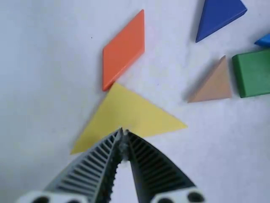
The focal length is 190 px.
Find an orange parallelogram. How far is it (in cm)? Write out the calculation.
Pixel: (125, 48)
Edges: (112, 39), (134, 61)
Size in the image = sqrt((134 - 112)**2 + (61 - 39)**2) = 31 px
Real size ~ 2.6 cm
Depth = focal length * real size / size in the image = 190 * 2.6 / 31 = 15.9 cm
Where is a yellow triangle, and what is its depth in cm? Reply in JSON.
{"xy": [126, 118], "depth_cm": 14.7}
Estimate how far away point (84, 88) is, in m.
0.161
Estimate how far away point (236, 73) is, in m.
0.150
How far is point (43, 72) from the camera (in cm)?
16.4
